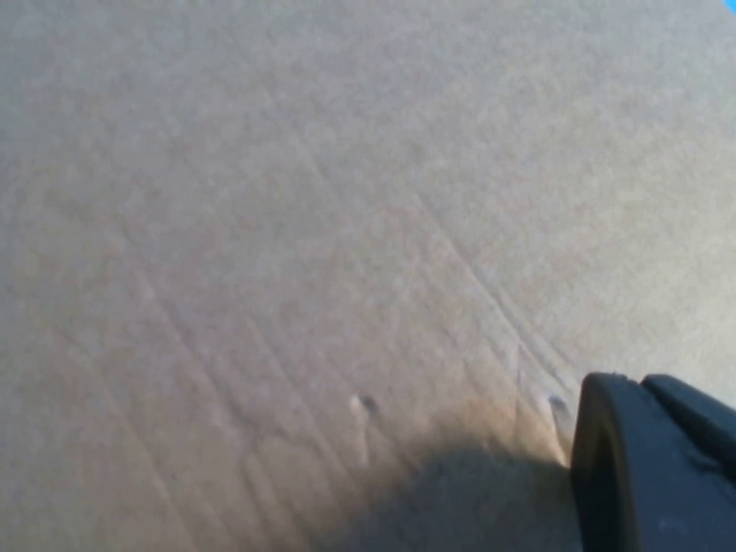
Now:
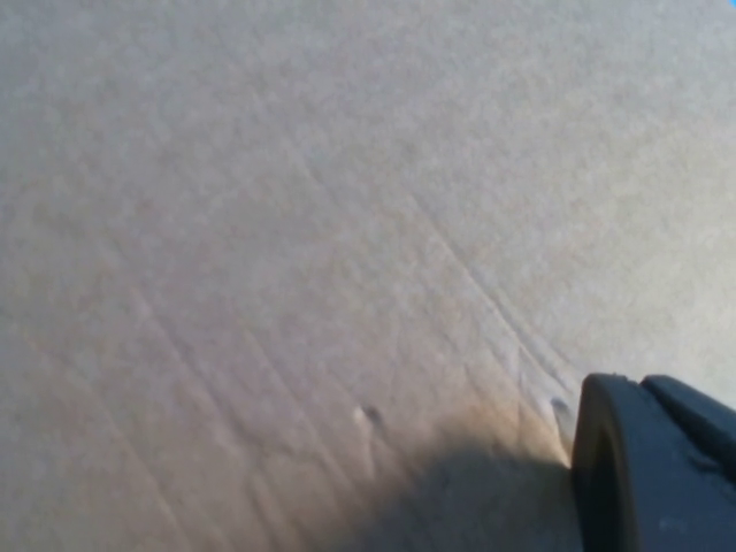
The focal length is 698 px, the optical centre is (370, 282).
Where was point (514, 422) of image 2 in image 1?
[511, 418]
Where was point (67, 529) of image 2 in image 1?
[62, 500]
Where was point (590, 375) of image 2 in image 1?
[590, 374]
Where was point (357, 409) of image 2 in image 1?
[353, 398]
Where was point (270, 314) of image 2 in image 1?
[272, 302]
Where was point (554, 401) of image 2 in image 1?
[552, 400]
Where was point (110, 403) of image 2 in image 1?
[111, 380]
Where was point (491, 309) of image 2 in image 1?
[492, 307]
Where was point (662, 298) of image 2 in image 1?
[665, 303]
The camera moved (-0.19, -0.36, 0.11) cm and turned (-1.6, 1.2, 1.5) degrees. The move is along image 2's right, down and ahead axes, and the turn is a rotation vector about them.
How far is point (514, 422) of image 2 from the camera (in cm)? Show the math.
Match in image 1: (511, 418)
Lens distortion: small
Without the rotation = (511, 418) rotated by (1.6, -1.2, -1.5) degrees = (498, 394)
Disparity in y = 394 − 422 = -28 px
Pixels from centre = 394 − 282 = 112 px
Depth = (focal length × move down − pixels from centre × move ahead) / disparity = (698 × (-0.36) − 112 × 0.11) / (-28) = (-251.28 − 12.32) / (-28) = -263.6 / (-28) = 9.4 cm
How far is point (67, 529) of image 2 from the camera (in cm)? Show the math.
Match in image 1: (62, 500)
Lens distortion: small
Without the rotation = (62, 500) rotated by (1.6, -1.2, -1.5) degrees = (53, 489)
Disparity in y = 489 − 529 = -40 px
Pixels from centre = 489 − 282 = 207 px
Depth = (focal length × move down − pixels from centre × move ahead) / disparity = (698 × (-0.36) − 207 × 0.11) / (-40) = (-251.28 − 22.77) / (-40) = -274.05 / (-40) = 6.9 cm
